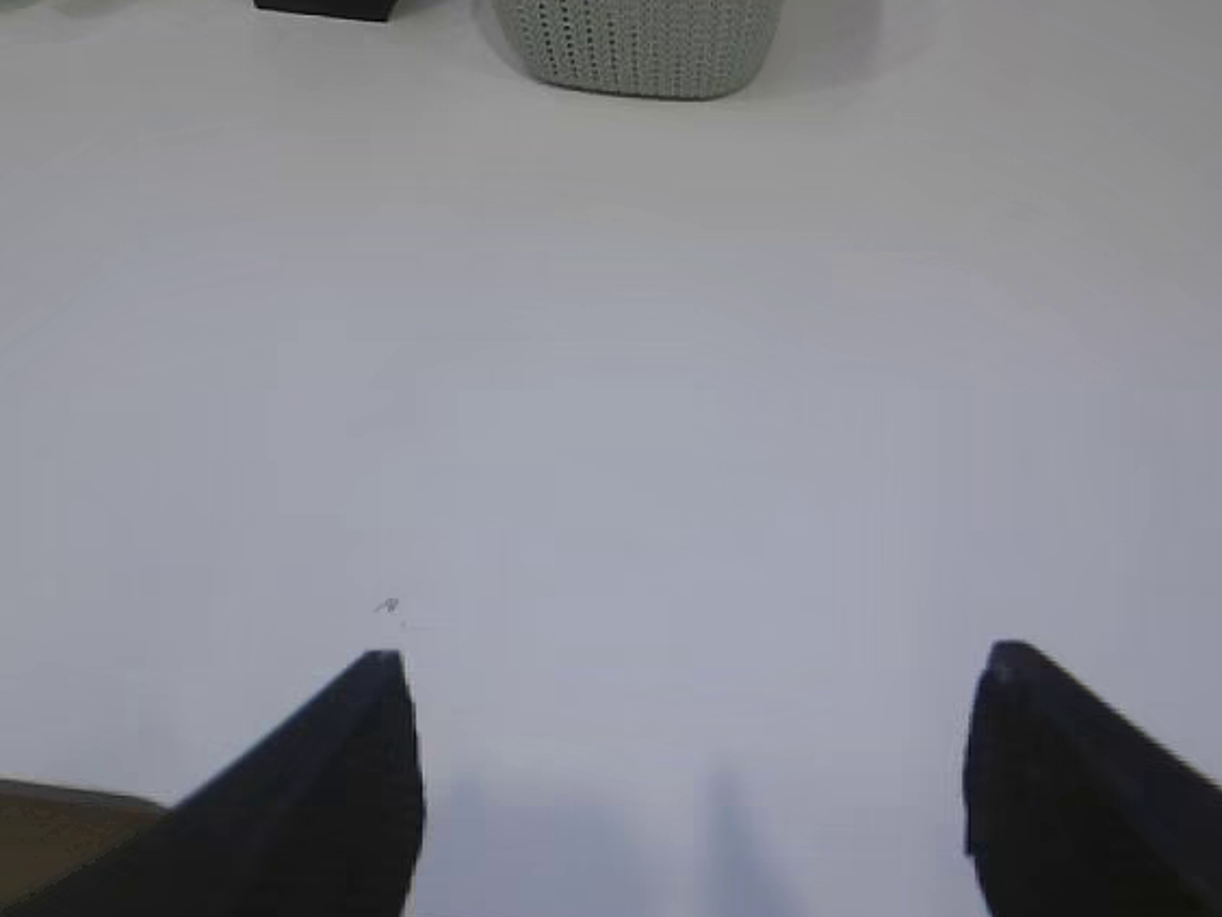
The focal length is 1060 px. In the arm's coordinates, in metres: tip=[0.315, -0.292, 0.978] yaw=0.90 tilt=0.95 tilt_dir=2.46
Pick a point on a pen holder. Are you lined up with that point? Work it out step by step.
Pen holder: pixel (677, 37)
Spot straight below the gripper: (662, 912)
Gap right in the picture ≈ 0.007 m
Gap up in the picture ≈ 0.372 m
Picture right, in the arm's axes = (cos(yaw), sin(yaw)) = (cos(0.90), sin(0.90)) = (0.622, 0.783)
Picture up, in the arm's axes = (-sin(yaw), cos(yaw)) = (-0.783, 0.622)
Move = gap right × picture right + gap up × picture up = 0.007 × (0.622, 0.783) + 0.372 × (-0.783, 0.622) = (-0.287, 0.237) m
New position = tip + move = (0.315, -0.292) + (-0.287, 0.237) = (0.028, -0.055) m
Length of the move = √((-0.287)² + 0.237²) = 0.372 m
Lined up (within 0.02 m)? 0.372 ≥ 0.02, so no
